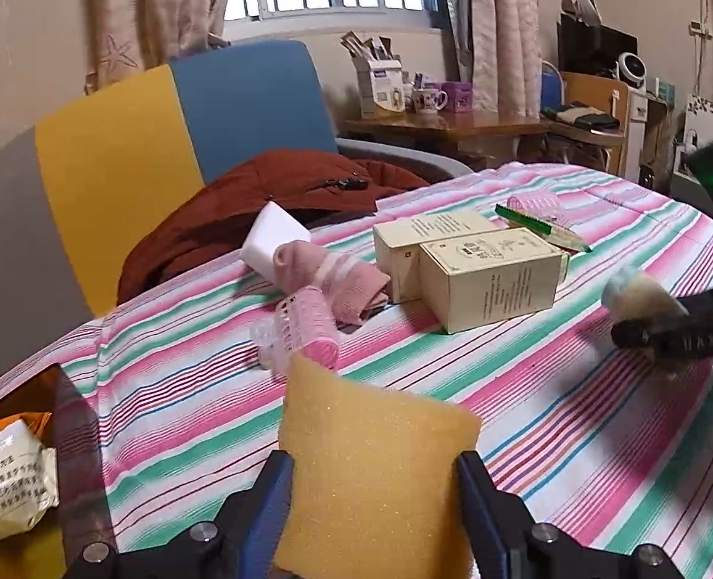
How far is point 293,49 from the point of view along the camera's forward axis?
2.980ft

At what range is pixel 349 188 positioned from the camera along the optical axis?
1.526ft

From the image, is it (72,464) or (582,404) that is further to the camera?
(582,404)

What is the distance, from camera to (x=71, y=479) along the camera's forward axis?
5.54 inches

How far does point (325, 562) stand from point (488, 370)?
6.64 inches

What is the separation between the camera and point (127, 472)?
186mm

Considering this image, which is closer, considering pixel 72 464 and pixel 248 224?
pixel 72 464

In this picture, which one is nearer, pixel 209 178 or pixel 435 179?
pixel 435 179

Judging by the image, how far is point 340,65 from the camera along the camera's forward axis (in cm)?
122.7

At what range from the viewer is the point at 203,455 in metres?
0.194

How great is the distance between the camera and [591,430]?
0.568 feet

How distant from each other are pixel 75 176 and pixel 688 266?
1137mm

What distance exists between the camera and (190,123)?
0.810 metres

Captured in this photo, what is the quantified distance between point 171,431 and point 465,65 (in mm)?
1708

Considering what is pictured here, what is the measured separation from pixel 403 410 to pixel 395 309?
0.181m

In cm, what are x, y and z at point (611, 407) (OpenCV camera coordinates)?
(15.5, 6.5, 18.4)

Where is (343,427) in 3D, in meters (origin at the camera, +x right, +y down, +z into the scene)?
(-0.004, 0.044, 0.116)

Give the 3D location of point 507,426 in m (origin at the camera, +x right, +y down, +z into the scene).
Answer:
(0.084, 0.073, 0.188)

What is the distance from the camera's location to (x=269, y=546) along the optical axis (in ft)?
0.258

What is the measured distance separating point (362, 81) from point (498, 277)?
1.151 metres

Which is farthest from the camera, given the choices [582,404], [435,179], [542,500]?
[435,179]

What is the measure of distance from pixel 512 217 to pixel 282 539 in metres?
0.322

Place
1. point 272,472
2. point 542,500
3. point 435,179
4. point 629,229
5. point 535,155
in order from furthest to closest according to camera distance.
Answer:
1. point 535,155
2. point 435,179
3. point 629,229
4. point 542,500
5. point 272,472
